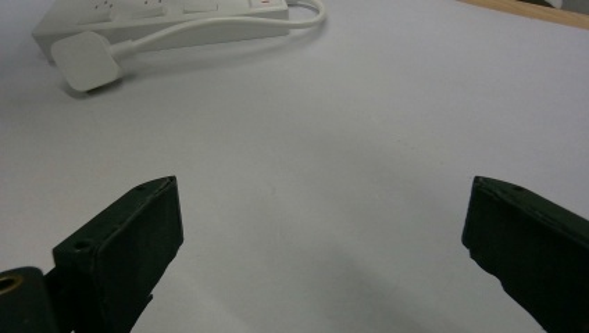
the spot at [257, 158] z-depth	18 centimeters.
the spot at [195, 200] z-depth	17 centimeters.
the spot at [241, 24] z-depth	26 centimeters.
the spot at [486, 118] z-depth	20 centimeters.
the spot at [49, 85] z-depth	24 centimeters.
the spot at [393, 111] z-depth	21 centimeters.
